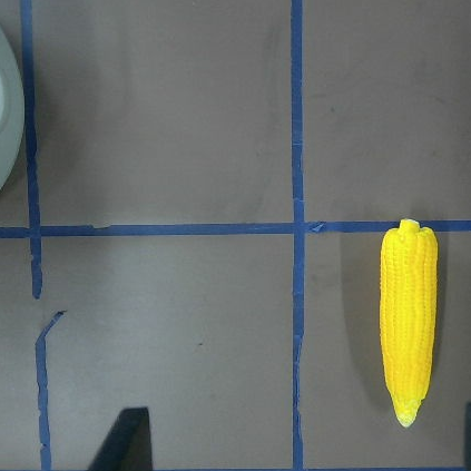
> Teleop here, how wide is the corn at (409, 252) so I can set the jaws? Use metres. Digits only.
0.045
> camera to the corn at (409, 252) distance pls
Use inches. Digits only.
17.0
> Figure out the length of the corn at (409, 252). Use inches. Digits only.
7.4
